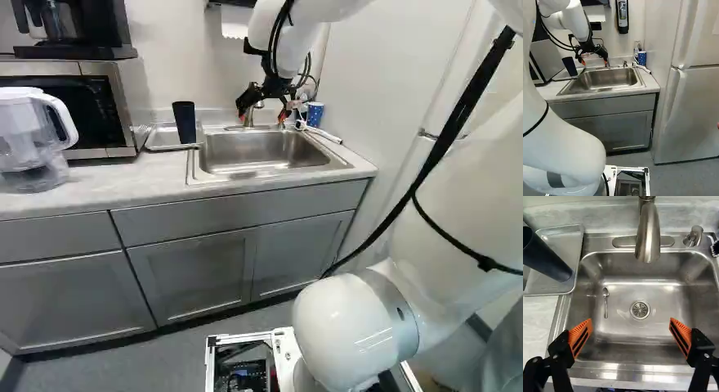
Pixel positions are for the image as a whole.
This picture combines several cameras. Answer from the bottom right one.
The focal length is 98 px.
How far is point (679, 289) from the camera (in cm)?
56.1
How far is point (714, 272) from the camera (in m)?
0.370
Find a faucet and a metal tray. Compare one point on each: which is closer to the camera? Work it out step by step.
Faucet: pixel (648, 236), depth ≈ 17.9 cm
Metal tray: pixel (525, 291), depth ≈ 36.7 cm
Compare the depths: 17.9 < 36.7
Answer: faucet
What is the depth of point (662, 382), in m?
0.278
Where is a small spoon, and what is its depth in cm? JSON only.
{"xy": [605, 302], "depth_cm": 56.2}
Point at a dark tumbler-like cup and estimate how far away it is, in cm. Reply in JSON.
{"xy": [546, 259], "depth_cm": 26.9}
